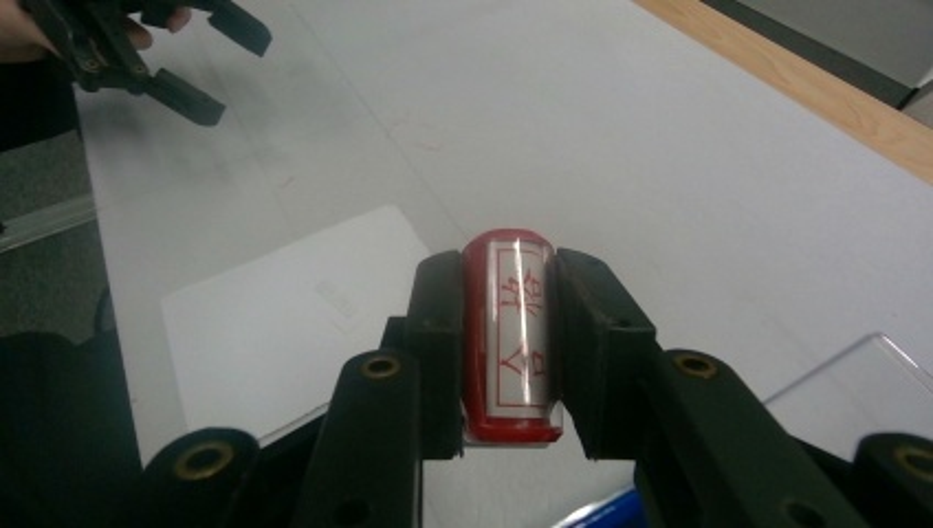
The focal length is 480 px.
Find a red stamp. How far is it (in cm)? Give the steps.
Location: (511, 335)
Edge pixels: (503, 229), (514, 444)
Span in the image = sqrt((514 - 503)^2 + (444 - 229)^2) = 215 px
True span: about 4.1 cm
Depth = focal length * true span / span in the image = 480 * 4.1 / 215 = 9.2 cm
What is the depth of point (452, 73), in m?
0.40
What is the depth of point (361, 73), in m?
0.40
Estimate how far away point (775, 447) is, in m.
0.05
